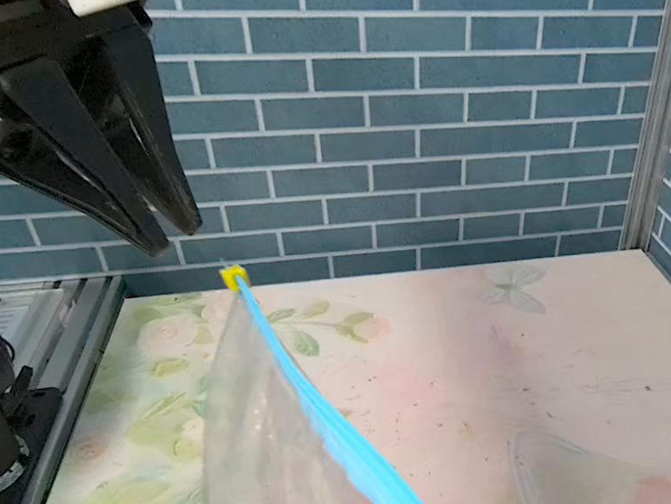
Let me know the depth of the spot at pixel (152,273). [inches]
It's about 33.8 inches away.
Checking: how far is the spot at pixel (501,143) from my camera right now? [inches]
It's 31.2 inches away.
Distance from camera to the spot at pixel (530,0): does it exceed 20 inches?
Yep
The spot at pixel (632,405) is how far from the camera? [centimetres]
It's roughly 56.3 centimetres from the lens.
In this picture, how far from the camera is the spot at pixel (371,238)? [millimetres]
851 millimetres or so.
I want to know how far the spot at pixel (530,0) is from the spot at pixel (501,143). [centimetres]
Just about 16.6 centimetres.
